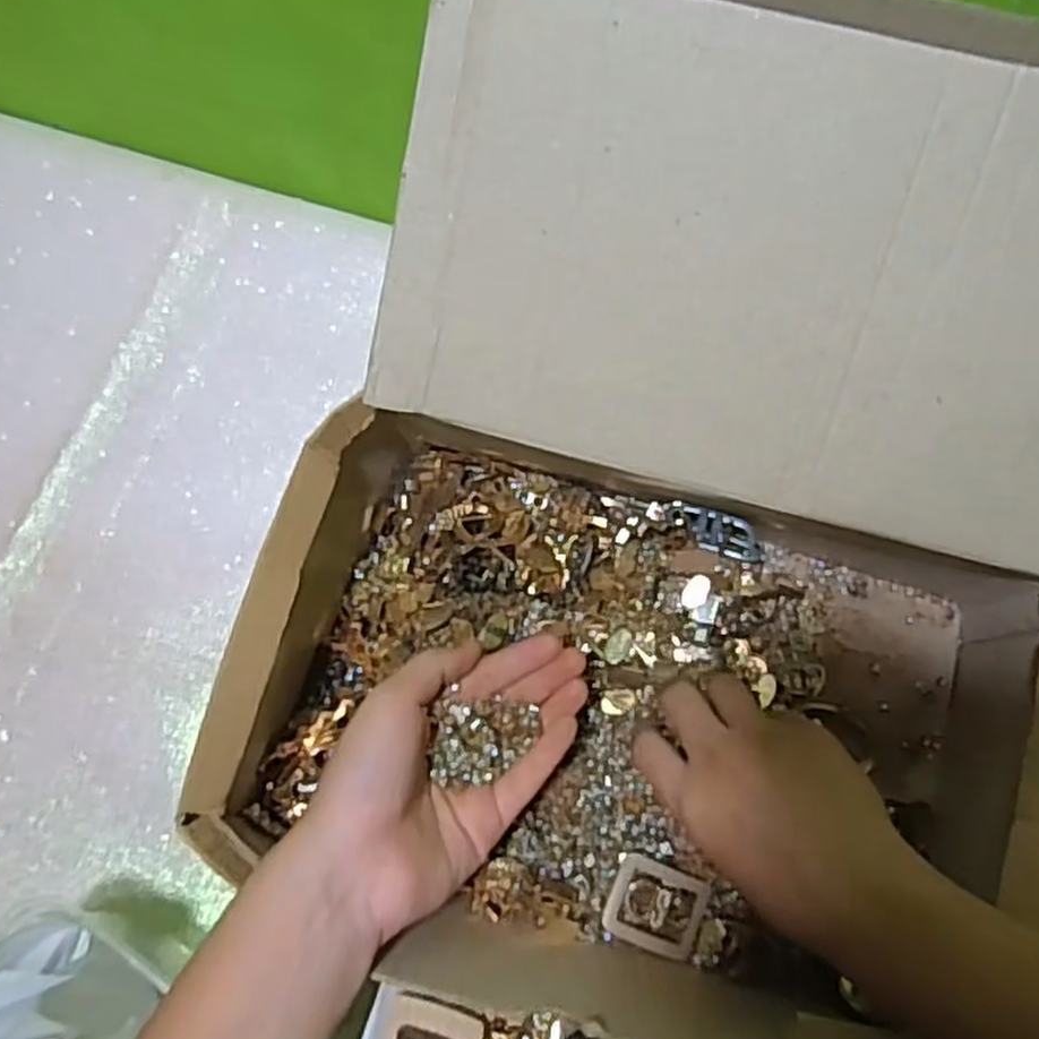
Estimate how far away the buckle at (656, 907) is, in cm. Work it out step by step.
Edges: (610, 890), (702, 924)
Actual size ~ 4.5 cm
Apparent size = sqrt((702 - 610)**2 + (924 - 890)**2) = 98 px
Focal length ~ 870 px
Depth = focal length * actual size / apparent size = 870 * 4.5 / 98 = 39.9 cm
